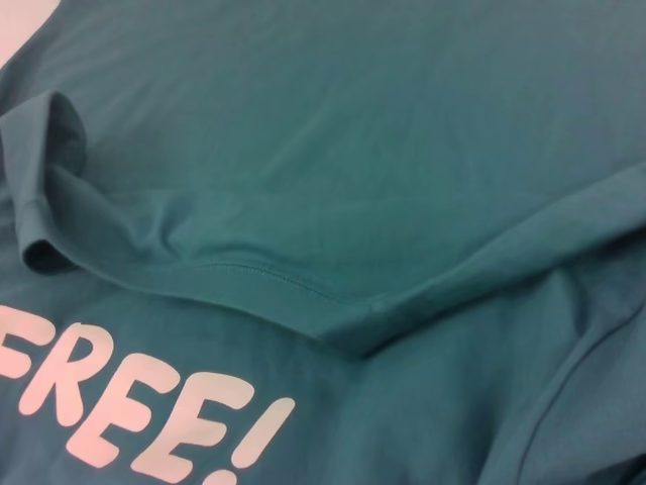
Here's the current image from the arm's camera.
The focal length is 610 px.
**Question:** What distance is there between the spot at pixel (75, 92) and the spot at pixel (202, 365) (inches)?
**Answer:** Approximately 11.0 inches.

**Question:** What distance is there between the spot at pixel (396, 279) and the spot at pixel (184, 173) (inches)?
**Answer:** Approximately 6.2 inches.

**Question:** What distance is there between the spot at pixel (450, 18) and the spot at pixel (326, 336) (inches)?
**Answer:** Approximately 9.2 inches.

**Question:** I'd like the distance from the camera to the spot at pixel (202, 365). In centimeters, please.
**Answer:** About 28.6 centimeters from the camera.

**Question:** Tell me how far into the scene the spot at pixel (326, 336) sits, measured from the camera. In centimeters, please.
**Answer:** 27.5 centimeters, roughly.

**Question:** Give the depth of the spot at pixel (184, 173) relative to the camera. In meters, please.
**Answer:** Maybe 0.372 meters.

